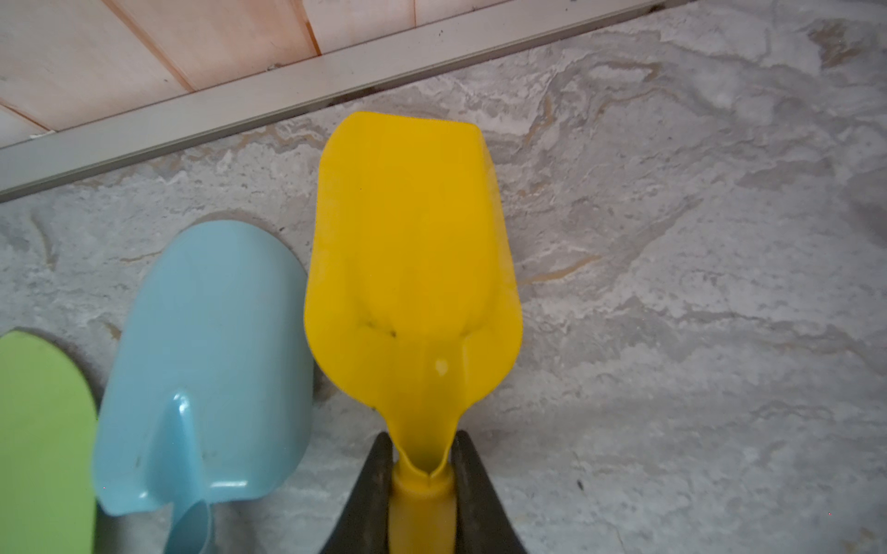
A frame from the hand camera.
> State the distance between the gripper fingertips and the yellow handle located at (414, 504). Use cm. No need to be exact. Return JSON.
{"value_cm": 2}
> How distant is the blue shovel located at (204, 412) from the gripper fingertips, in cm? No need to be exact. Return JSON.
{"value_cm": 7}
